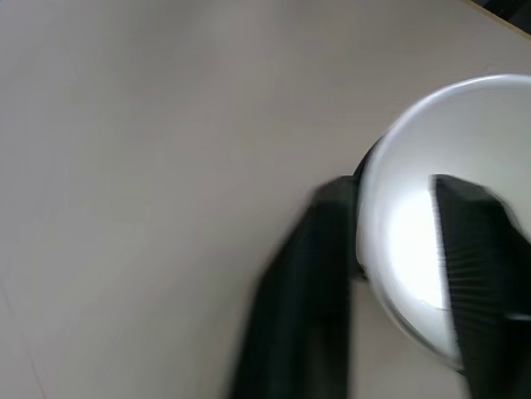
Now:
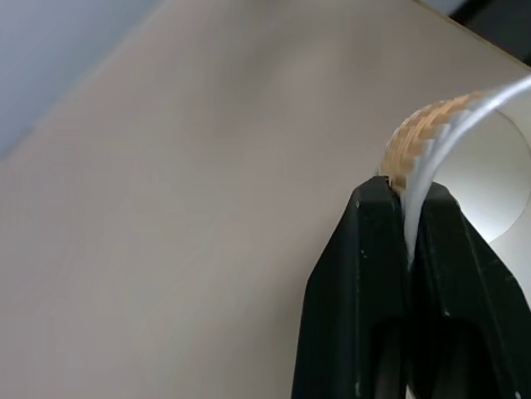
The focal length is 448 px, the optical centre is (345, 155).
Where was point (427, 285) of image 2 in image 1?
on the gripper
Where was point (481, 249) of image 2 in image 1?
on the gripper
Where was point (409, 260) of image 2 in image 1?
on the gripper
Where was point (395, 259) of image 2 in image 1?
on the gripper
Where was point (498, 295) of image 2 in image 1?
on the gripper
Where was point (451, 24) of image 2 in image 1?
out of view
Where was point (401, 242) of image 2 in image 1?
on the gripper
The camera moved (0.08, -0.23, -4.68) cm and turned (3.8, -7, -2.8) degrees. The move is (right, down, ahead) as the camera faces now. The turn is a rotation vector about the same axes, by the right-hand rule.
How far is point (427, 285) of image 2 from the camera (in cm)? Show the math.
Same point in image 1: it moves with the camera, so can't triangulate
Estimated depth ≈ 6.3 cm
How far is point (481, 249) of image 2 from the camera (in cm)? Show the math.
Same point in image 1: it moves with the camera, so can't triangulate
Estimated depth ≈ 6.7 cm
